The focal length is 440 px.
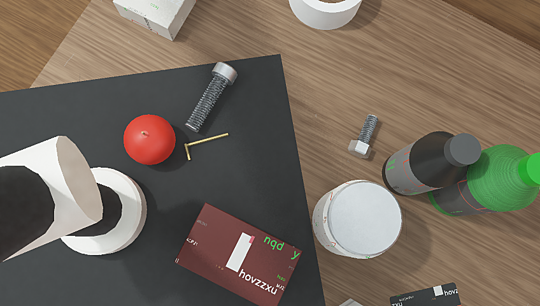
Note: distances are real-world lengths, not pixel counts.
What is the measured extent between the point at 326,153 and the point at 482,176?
0.632 feet

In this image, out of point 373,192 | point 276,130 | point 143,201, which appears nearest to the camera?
point 373,192

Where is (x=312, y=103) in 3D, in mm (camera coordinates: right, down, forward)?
(57, -66, 584)

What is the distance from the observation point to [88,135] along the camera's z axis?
22.08 inches

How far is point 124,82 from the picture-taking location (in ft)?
1.891

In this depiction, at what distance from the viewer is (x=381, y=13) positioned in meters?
0.613

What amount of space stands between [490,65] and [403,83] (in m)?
0.126

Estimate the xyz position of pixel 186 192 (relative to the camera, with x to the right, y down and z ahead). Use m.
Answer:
(-0.106, 0.049, 0.553)

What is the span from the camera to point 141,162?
0.523 m

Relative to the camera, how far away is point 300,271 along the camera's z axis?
21.29 inches

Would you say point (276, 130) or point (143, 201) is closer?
point (143, 201)

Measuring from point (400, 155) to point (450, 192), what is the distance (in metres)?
0.071

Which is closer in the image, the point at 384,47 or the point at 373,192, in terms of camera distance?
the point at 373,192

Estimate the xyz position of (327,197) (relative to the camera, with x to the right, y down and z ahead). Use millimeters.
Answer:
(63, 49, 478)

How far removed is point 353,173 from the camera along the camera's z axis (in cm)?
56.8

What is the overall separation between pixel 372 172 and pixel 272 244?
0.181m

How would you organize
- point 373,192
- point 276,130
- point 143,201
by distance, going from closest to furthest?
point 373,192, point 143,201, point 276,130

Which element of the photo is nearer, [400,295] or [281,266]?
[281,266]

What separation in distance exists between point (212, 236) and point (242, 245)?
33 millimetres

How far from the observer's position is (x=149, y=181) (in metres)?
0.553

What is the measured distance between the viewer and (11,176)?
0.288m

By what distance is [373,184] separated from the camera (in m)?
0.459

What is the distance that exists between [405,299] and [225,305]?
0.727 feet
